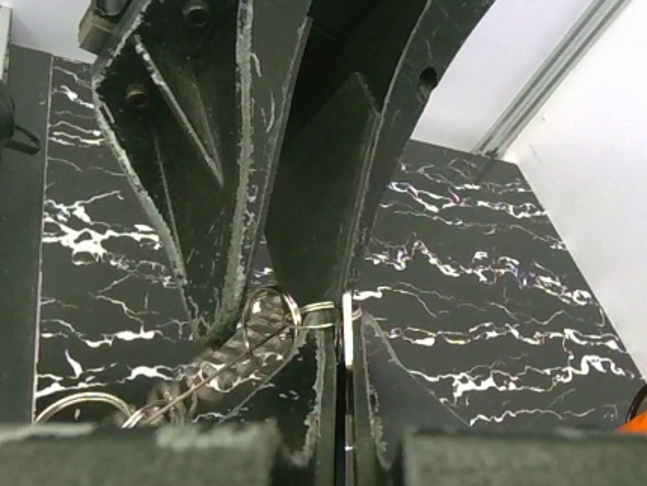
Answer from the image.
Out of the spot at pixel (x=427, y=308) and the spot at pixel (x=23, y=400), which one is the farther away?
the spot at pixel (x=427, y=308)

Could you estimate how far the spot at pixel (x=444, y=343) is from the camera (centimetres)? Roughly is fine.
approx. 62 centimeters

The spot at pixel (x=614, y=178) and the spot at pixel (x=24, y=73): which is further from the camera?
the spot at pixel (x=614, y=178)

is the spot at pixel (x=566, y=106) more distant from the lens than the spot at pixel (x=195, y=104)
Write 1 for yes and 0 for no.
1

